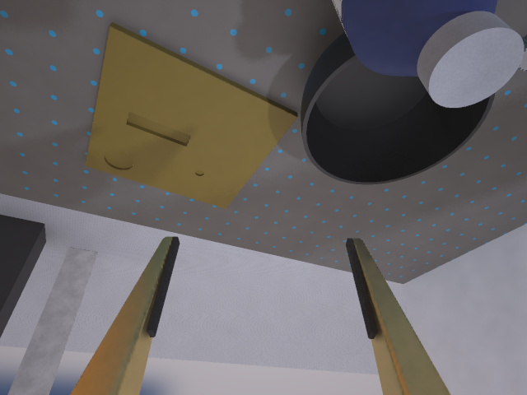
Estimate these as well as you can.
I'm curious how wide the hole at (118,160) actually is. 3.4 cm.
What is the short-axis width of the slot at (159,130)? 1.8 cm.
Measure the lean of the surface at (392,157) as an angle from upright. 8°.
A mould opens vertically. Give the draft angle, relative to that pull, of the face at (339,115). 90°.
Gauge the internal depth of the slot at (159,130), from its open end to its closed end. 0.5 cm.
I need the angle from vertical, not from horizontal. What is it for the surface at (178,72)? 90°.
